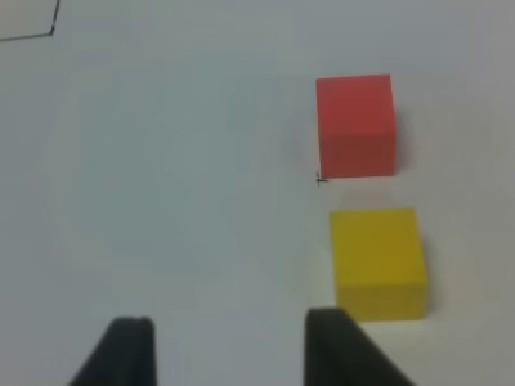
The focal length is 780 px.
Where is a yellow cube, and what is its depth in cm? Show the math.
Location: (381, 281)
Endpoints: (375, 212), (385, 319)
Apparent span = √((385 − 375)² + (319 − 212)²) = 107 px
True span ≈ 5.1 cm
Distance from the camera = focal length × true span ÷ apparent span = 780 × 5.1 ÷ 107 = 37.2 cm
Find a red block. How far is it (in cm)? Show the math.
Location: (355, 107)
Endpoints: (354, 77), (359, 175)
Apparent span = √((359 − 354)² + (175 − 77)²) = 98 px
True span ≈ 5.3 cm
Distance from the camera = focal length × true span ÷ apparent span = 780 × 5.3 ÷ 98 = 42.2 cm
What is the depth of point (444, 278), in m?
0.388
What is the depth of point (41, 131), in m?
0.494
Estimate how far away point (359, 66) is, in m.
0.487
